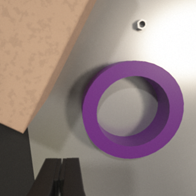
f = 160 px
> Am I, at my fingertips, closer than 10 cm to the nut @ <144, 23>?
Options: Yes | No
No
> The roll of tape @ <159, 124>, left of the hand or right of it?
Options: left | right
right
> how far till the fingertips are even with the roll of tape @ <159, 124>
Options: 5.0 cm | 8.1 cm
8.1 cm
